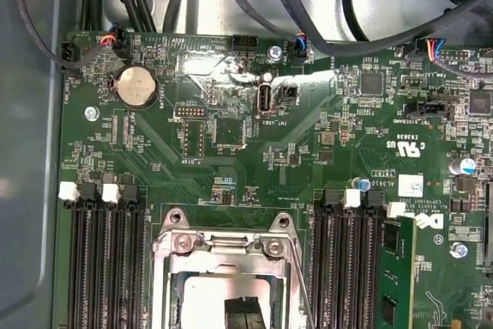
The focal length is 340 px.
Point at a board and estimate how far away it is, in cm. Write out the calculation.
Position in the image: (202, 153)
Endpoints: (65, 204), (486, 209)
Size in pixels = √((486 − 65)² + (209 − 204)²) = 421 px
True size ≈ 21.5 cm
Depth = focal length × true size ÷ size in pixels = 340 × 21.5 ÷ 421 = 17.4 cm
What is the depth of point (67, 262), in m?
0.174
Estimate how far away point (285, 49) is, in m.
0.178
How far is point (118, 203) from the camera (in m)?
0.168
